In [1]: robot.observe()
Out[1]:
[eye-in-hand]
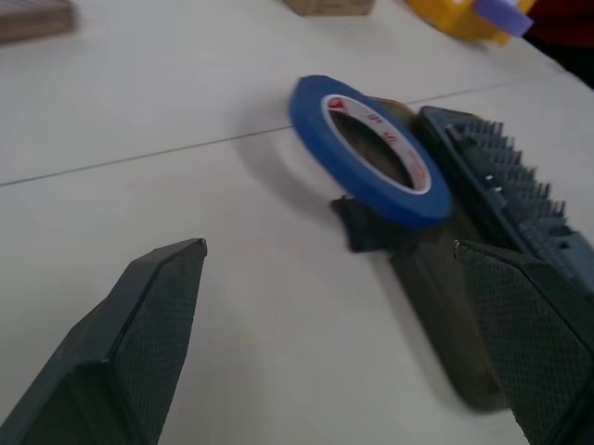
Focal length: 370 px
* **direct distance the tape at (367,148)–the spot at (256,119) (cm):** 7
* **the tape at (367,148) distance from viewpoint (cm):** 24
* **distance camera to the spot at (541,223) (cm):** 23
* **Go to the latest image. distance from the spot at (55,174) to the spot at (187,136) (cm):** 7
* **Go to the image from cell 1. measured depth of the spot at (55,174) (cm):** 15
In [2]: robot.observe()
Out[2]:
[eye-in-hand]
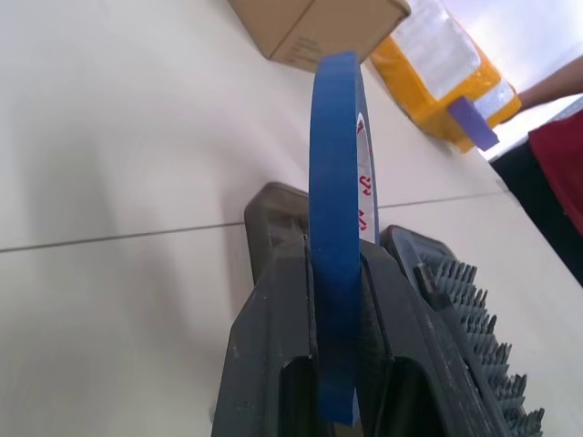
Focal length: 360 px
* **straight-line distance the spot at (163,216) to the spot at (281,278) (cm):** 8
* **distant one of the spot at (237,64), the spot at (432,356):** spot at (237,64)
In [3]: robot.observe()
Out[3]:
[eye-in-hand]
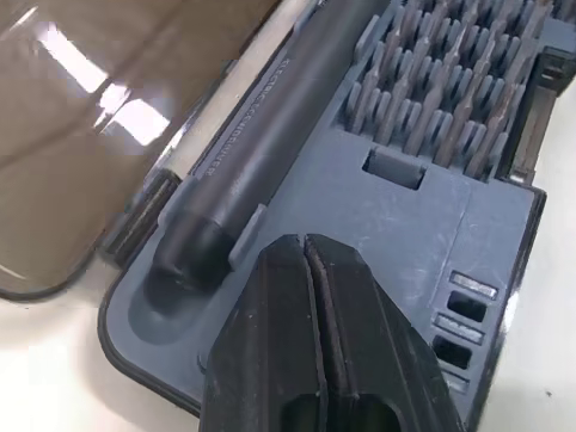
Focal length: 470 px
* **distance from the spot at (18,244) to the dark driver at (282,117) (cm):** 7
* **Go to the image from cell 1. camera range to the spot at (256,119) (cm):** 22
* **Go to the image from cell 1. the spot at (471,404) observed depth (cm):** 15
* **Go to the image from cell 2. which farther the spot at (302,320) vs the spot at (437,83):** spot at (437,83)
